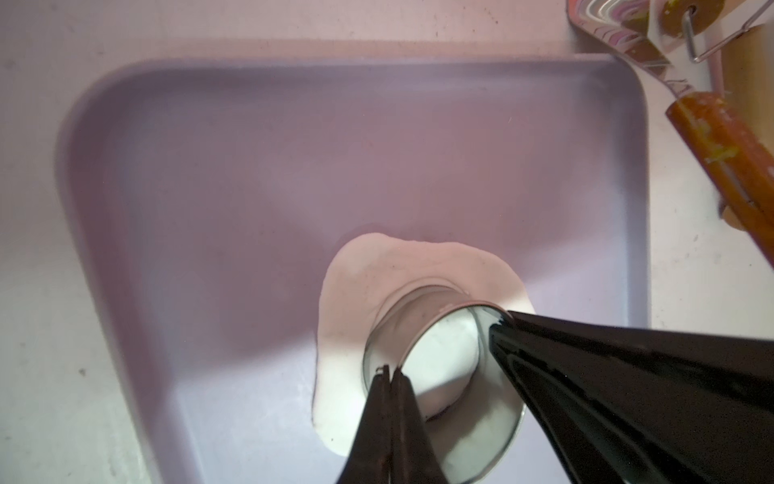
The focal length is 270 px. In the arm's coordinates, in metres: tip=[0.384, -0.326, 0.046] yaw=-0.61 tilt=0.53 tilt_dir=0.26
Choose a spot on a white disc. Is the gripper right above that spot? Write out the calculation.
White disc: pixel (443, 364)
Going straight down, the gripper lands at: (366, 354)
Gap right in the picture ≈ 0.037 m
Gap up in the picture ≈ -0.009 m
Picture right, in the arm's axes = (cos(yaw), sin(yaw)) = (cos(-0.61), sin(-0.61)) = (0.820, -0.573)
Picture up, in the arm's axes = (-sin(yaw), cos(yaw)) = (0.573, 0.820)
Move = gap right × picture right + gap up × picture up = 0.037 × (0.820, -0.573) + (-0.009) × (0.573, 0.820) = (0.025, -0.029) m
Target = tip + move = (0.384, -0.326) + (0.025, -0.029) = (0.409, -0.355) m
Length of the move = √(0.025² + (-0.029)²) = 0.038 m
Lined up (within 0.02 m)? 0.038 ≥ 0.02, so no
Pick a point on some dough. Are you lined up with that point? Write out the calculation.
Dough: pixel (360, 276)
Going straight down, the gripper lands at: (366, 354)
Gap right in the picture ≈ -0.002 m
Gap up in the picture ≈ 0.032 m
Picture right, in the arm's axes = (cos(yaw), sin(yaw)) = (cos(-0.61), sin(-0.61)) = (0.820, -0.573)
Picture up, in the arm's axes = (-sin(yaw), cos(yaw)) = (0.573, 0.820)
Move = gap right × picture right + gap up × picture up = -0.002 × (0.820, -0.573) + 0.032 × (0.573, 0.820) = (0.017, 0.027) m
Target = tip + move = (0.384, -0.326) + (0.017, 0.027) = (0.401, -0.299) m
Length of the move = √(0.017² + 0.027²) = 0.032 m
Lined up (within 0.02 m)? 0.032 ≥ 0.02, so no
